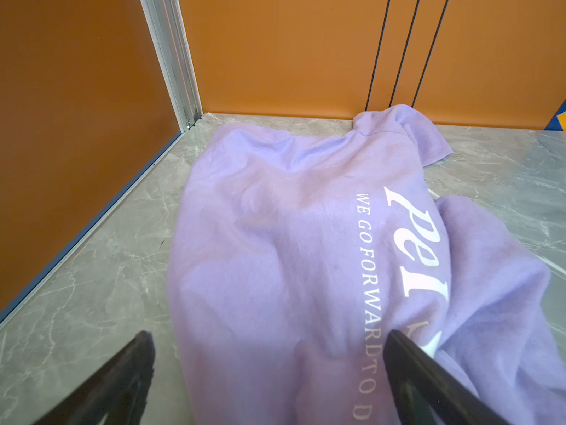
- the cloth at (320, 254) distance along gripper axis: 0.07 m
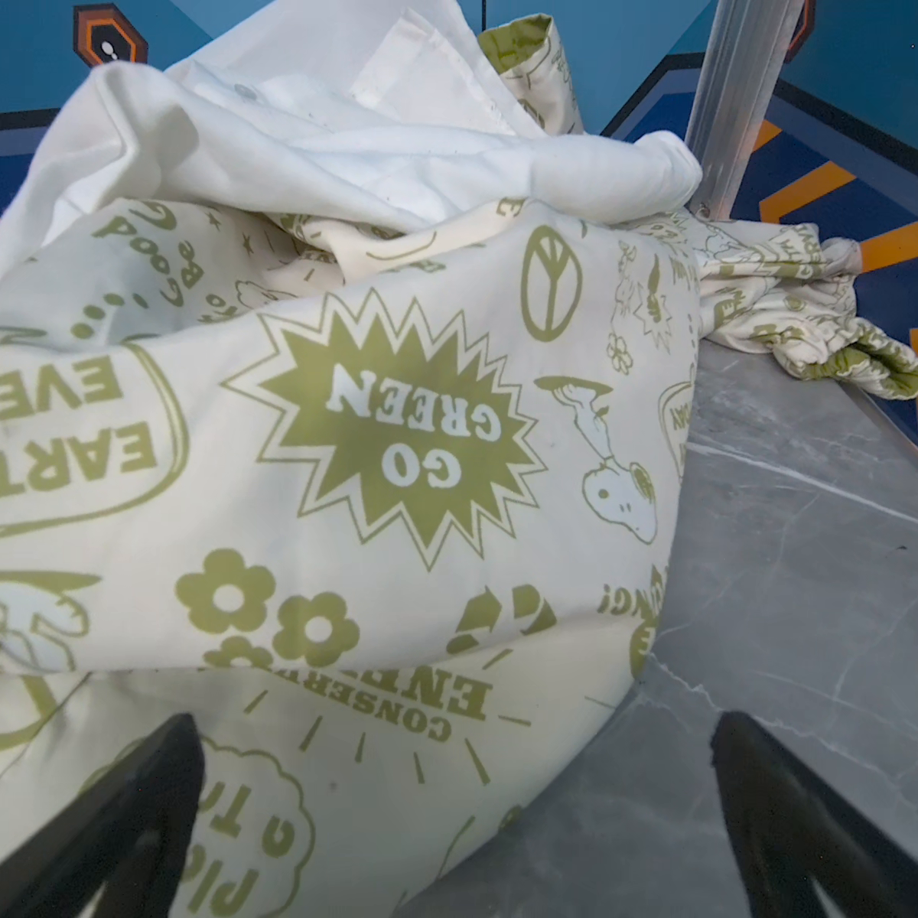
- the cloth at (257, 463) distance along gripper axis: 0.03 m
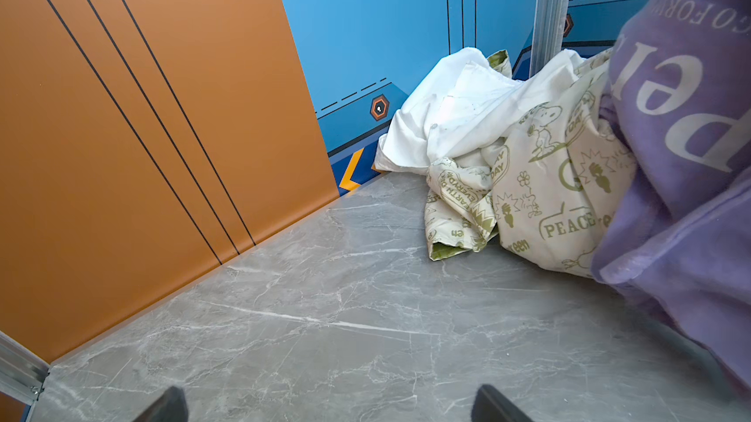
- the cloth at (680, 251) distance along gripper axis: 0.11 m
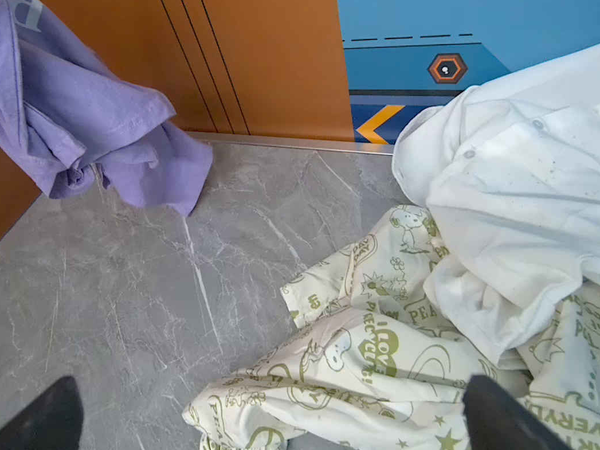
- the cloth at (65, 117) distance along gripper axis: 0.32 m
